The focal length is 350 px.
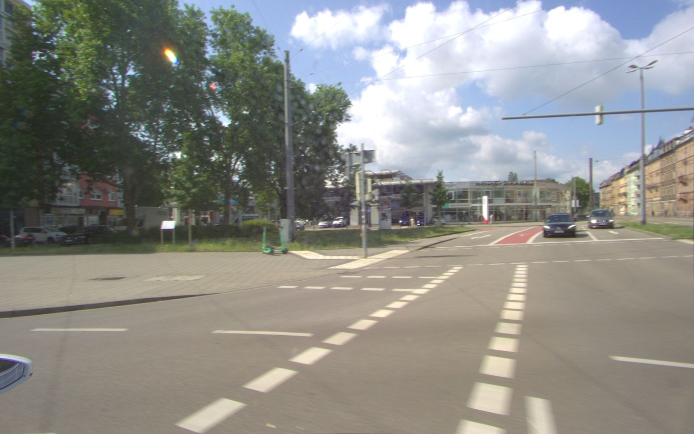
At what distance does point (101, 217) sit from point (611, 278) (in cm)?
5505

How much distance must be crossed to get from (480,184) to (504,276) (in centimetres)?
5712

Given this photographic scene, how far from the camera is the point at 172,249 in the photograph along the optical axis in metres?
16.9

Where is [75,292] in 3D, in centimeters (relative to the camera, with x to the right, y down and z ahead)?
(-632, 154, 823)

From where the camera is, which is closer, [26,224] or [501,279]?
[501,279]

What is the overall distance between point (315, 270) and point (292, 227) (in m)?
8.12

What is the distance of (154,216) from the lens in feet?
117

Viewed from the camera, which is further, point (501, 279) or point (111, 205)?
point (111, 205)

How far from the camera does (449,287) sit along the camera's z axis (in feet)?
26.7

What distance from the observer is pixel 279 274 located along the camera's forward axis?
11.1m

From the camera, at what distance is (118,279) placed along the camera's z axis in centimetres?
1045

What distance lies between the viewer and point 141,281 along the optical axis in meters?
9.97

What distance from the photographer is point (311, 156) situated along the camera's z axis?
40.1 metres

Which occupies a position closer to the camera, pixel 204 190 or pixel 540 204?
pixel 204 190

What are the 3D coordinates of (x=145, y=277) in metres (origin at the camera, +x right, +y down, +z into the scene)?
(-6.08, 1.55, 10.68)

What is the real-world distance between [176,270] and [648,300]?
40.5 feet

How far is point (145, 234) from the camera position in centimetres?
2783

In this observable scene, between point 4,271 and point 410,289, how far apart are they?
1341cm

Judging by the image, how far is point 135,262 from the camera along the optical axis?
13.7m

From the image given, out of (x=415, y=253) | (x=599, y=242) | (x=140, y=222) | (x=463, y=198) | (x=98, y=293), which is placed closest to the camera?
(x=98, y=293)

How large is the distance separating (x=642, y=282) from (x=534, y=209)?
63.1m

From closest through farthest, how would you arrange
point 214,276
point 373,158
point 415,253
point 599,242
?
point 214,276 → point 373,158 → point 415,253 → point 599,242

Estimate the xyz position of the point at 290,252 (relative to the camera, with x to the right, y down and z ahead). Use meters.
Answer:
(-2.68, 1.32, 16.62)
